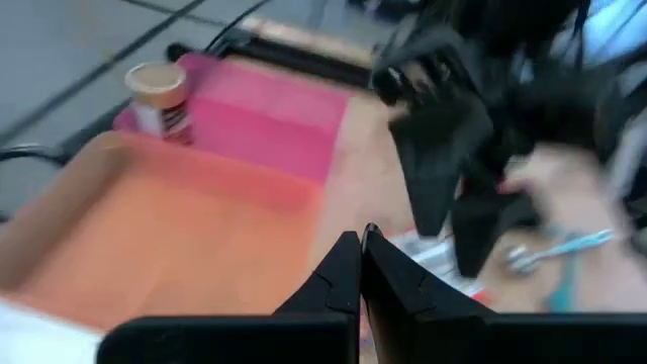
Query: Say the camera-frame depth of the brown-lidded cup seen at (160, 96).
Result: 35.2 cm.
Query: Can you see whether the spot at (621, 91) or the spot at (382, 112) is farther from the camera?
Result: The spot at (382, 112).
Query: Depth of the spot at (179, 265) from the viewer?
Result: 34.2 cm.
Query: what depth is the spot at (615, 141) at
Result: 20.2 cm.
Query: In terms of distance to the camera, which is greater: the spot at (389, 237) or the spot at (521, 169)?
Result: The spot at (521, 169).
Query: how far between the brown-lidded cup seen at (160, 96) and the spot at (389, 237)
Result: 31.4 cm.
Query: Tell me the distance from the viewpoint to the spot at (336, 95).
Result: 48.6 cm.
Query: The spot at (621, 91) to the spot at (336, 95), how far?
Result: 34.2 cm.
